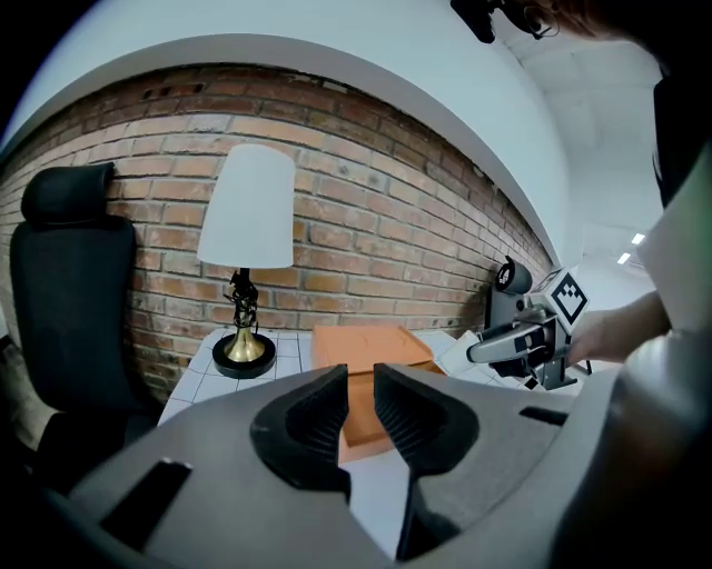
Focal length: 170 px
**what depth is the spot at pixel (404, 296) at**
0.56 m

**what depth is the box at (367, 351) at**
0.32 m

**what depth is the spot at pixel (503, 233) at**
0.71 m

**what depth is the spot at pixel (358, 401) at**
0.27 m

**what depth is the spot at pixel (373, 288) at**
0.50 m

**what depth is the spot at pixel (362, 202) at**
0.42 m

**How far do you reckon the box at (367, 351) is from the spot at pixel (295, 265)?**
0.27 m

